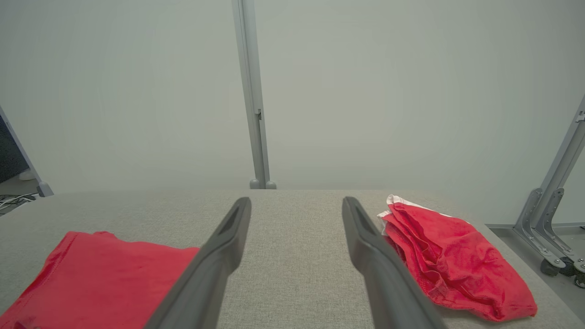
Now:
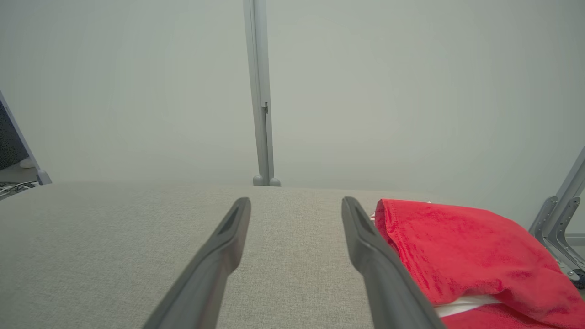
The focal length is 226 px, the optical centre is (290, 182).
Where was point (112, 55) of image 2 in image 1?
[109, 69]
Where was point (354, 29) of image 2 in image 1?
[340, 37]
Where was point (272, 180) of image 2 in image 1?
[268, 183]
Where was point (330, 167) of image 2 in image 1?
[323, 168]
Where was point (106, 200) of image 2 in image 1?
[110, 208]
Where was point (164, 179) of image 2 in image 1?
[163, 186]
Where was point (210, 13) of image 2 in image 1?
[203, 27]
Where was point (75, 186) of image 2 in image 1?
[79, 196]
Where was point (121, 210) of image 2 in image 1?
[126, 217]
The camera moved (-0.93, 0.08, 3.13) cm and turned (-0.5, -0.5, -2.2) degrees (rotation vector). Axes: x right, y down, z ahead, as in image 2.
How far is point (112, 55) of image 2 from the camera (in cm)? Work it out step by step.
In image 1: (109, 69)
Lens distortion: small
Without the rotation = (109, 69) rotated by (0.5, 0.5, 2.2) degrees = (116, 60)
Parallax in y = 60 - 55 = 5 px, too small to triangulate
Depth by eye ≈ 70.1 cm
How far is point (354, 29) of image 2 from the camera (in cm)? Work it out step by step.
In image 1: (340, 37)
Lens distortion: small
Without the rotation = (340, 37) rotated by (0.5, 0.5, 2.2) degrees = (348, 36)
Parallax in y = 36 - 29 = 7 px, too small to triangulate
Depth by eye ≈ 58.7 cm
